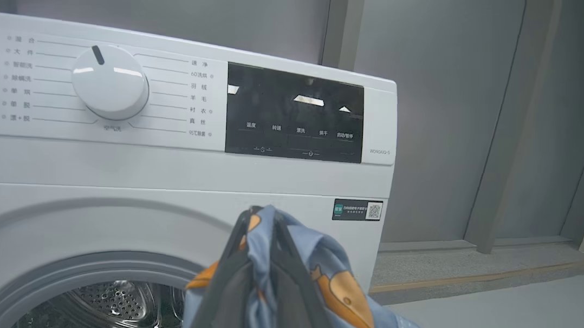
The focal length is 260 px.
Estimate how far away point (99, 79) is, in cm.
22.0
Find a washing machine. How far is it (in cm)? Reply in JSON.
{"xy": [111, 134], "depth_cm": 22.8}
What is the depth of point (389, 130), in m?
0.30
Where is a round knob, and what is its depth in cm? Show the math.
Location: (109, 79)
Endpoints: (86, 104), (135, 60)
Apparent size = sqrt((135 - 86)**2 + (104 - 60)**2) = 66 px
True size ~ 5.6 cm
Distance = focal length * true size / apparent size = 260 * 5.6 / 66 = 22.1 cm
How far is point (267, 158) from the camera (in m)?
0.27
